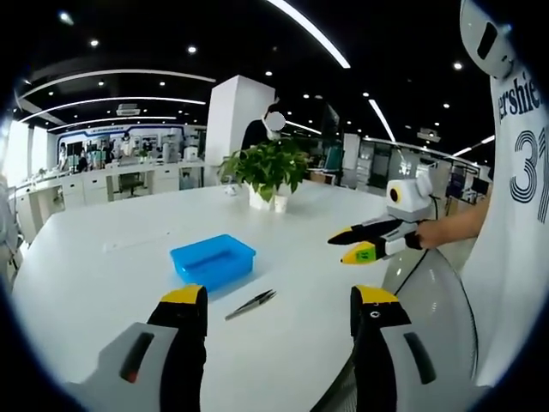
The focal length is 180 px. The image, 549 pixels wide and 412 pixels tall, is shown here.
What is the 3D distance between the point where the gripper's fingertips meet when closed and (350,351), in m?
0.226

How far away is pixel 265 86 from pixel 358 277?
3898 millimetres

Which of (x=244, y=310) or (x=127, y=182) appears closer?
(x=244, y=310)

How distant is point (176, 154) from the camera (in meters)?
2.975

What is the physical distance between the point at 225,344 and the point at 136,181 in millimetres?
3732

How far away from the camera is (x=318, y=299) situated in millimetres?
332

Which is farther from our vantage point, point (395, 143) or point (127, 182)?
point (395, 143)

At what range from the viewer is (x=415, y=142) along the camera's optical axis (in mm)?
4023

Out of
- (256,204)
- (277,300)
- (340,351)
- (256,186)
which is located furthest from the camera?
(256,204)

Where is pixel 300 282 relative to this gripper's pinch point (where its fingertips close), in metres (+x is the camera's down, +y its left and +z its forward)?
(0.114, -0.049, 0.266)

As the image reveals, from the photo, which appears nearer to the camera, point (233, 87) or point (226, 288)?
point (226, 288)

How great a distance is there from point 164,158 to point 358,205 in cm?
329.1

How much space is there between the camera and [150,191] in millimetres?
2472

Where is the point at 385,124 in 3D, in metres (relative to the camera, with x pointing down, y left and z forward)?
(-2.366, -3.142, 4.189)

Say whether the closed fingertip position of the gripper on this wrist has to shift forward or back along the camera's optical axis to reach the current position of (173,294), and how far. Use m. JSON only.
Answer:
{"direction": "back", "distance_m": 0.031}

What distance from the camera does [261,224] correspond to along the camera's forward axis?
687mm

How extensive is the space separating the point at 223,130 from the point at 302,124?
3000 mm

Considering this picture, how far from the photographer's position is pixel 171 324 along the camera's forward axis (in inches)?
2.37

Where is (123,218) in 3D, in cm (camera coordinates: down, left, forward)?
(5.0, 64.4, 55.0)

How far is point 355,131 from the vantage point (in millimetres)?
4879

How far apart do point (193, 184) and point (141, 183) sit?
1197mm

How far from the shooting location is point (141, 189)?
2884mm

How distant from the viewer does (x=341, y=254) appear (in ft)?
1.693

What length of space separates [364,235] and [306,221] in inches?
19.05

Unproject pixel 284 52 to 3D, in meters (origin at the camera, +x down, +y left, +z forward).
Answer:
(-2.544, -0.116, 2.197)

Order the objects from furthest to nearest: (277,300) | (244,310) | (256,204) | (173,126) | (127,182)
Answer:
(173,126)
(127,182)
(256,204)
(277,300)
(244,310)

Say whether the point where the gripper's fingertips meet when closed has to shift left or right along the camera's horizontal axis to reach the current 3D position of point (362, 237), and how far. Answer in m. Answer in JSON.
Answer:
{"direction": "right", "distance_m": 0.137}
